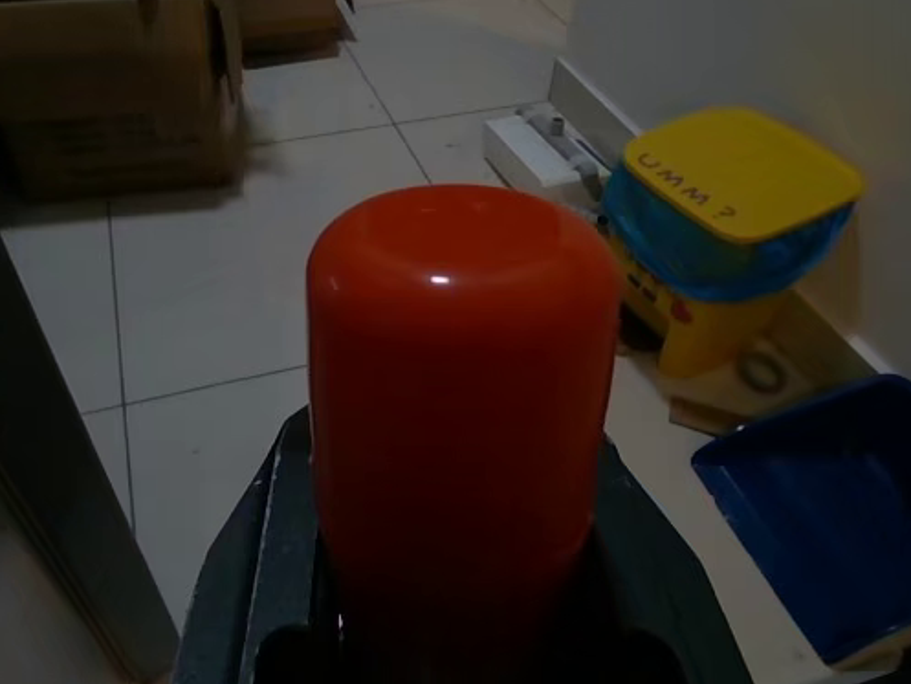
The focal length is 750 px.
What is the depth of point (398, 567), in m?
0.07
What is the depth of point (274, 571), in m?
0.07
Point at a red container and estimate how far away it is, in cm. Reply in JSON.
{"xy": [426, 358], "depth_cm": 5.8}
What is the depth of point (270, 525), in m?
0.07
